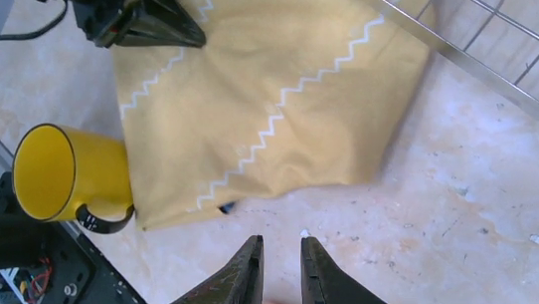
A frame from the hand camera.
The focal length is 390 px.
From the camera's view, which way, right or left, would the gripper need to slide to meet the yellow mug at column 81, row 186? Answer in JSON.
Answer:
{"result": "left"}
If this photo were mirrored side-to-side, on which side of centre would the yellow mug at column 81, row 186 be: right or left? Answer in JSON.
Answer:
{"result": "right"}
